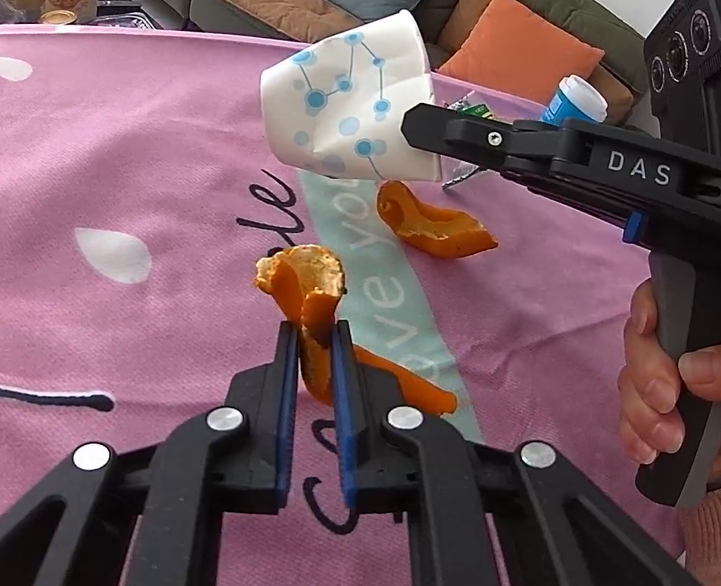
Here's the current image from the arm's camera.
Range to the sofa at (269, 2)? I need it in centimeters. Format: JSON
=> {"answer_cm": 107.1}
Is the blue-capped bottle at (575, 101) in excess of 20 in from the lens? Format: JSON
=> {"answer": false}
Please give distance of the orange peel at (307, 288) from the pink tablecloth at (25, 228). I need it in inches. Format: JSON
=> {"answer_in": 4.2}
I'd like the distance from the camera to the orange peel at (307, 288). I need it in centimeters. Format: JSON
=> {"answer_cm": 11.7}
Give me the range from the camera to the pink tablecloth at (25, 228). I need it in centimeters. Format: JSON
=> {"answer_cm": 12.0}
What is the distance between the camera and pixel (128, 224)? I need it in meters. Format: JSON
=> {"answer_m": 0.143}
